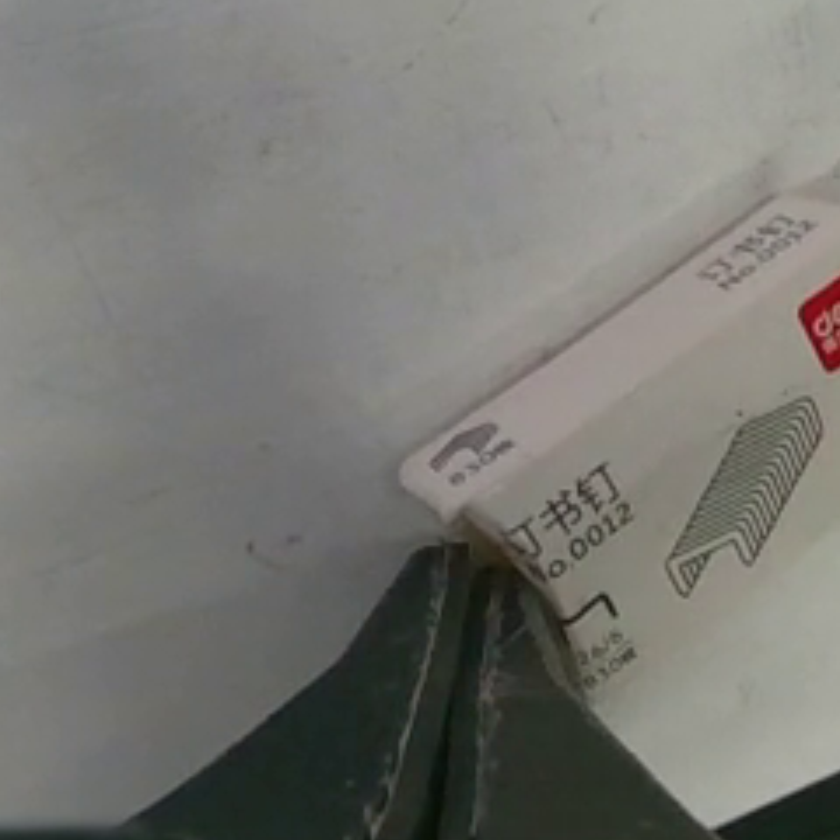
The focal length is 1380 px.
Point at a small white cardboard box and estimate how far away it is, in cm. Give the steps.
Location: (715, 425)
Opposite edges: (614, 320), (782, 557)
Span in pixels = √((782 - 614)² + (557 - 320)²) = 291 px
Real span ≈ 3.1 cm
Distance = focal length · real span / span in pixels = 1380 · 3.1 / 291 = 14.7 cm
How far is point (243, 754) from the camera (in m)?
0.090
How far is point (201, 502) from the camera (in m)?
0.139
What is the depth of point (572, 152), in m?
0.144
